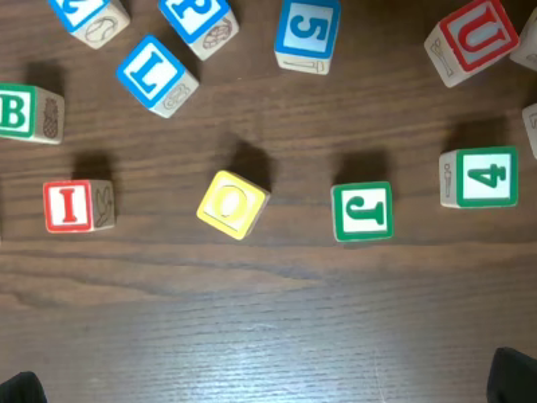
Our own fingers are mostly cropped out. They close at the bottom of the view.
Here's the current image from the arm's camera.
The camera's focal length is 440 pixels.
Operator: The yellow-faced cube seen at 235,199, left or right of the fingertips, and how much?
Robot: Left 1.1 centimeters.
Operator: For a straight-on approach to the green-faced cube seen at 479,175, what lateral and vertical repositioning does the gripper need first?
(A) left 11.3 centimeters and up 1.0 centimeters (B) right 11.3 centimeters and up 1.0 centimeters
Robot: (B)
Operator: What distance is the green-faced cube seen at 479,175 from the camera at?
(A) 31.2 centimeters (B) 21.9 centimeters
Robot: (B)
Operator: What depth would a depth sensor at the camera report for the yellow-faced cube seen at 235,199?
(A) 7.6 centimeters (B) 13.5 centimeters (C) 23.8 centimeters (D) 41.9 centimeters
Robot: (C)
